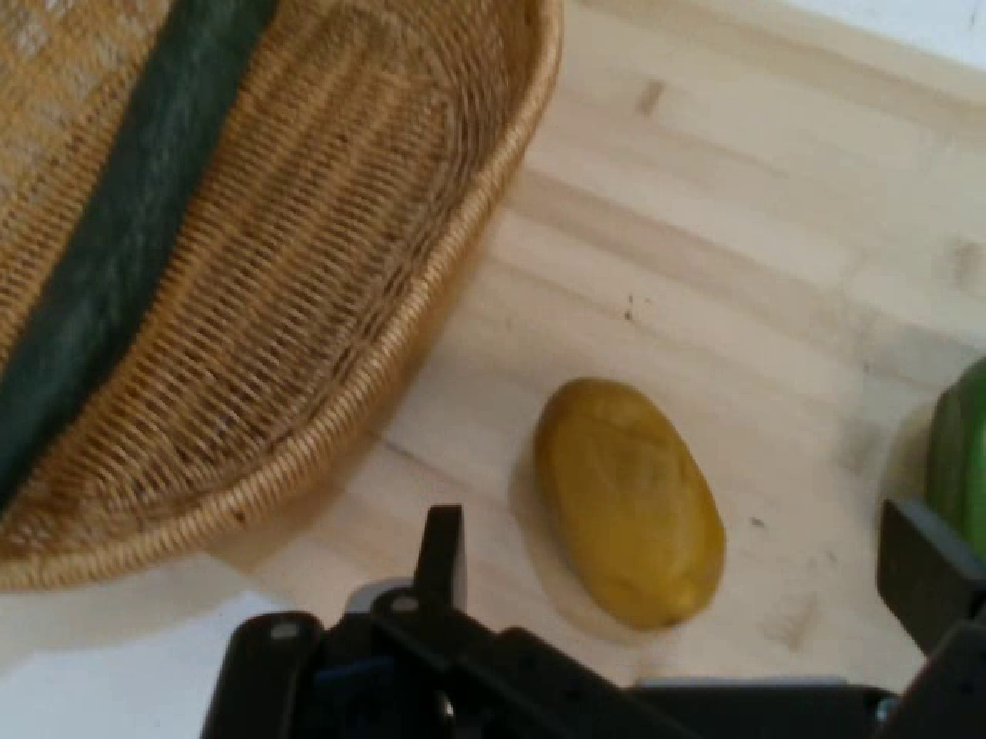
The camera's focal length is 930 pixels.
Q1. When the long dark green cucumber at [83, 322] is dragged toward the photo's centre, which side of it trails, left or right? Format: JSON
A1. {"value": "left"}

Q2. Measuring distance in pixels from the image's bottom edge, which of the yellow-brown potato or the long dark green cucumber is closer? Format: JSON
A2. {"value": "the yellow-brown potato"}

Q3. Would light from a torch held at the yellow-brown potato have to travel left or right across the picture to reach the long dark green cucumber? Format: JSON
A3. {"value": "left"}

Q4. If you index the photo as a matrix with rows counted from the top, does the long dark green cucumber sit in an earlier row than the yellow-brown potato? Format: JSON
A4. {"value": "yes"}

